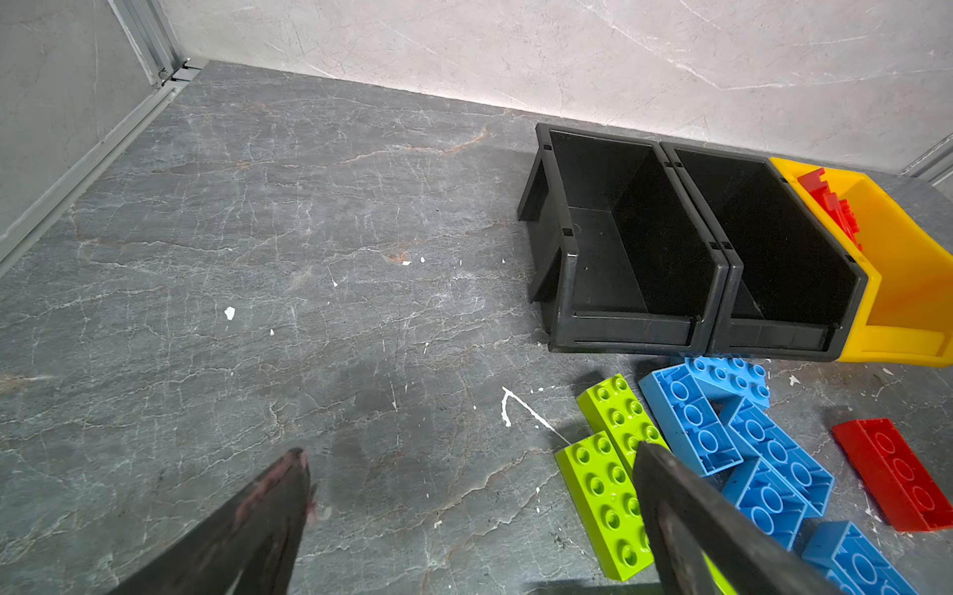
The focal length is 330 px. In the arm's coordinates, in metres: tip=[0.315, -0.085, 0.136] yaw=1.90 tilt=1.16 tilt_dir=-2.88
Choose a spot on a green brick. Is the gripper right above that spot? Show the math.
Green brick: pixel (613, 412)
Where the gripper would land: (440, 527)
Error right in the picture ≈ 0.110 m
Error up in the picture ≈ 0.057 m
Picture right, in the arm's axes = (cos(yaw), sin(yaw)) = (cos(1.90), sin(1.90)) = (-0.323, 0.946)
Picture up, in the arm's axes = (-sin(yaw), cos(yaw)) = (-0.946, -0.323)
Move = error right × picture right + error up × picture up = 0.110 × (-0.323, 0.946) + 0.057 × (-0.946, -0.323) = (-0.089, 0.086) m
New position = tip + move = (0.315, -0.085) + (-0.089, 0.086) = (0.226, 0.001) m
Distance to move = √((-0.089)² + 0.086²) = 0.124 m
Lined up (within 0.02 m)? 0.124 ≥ 0.02, so no
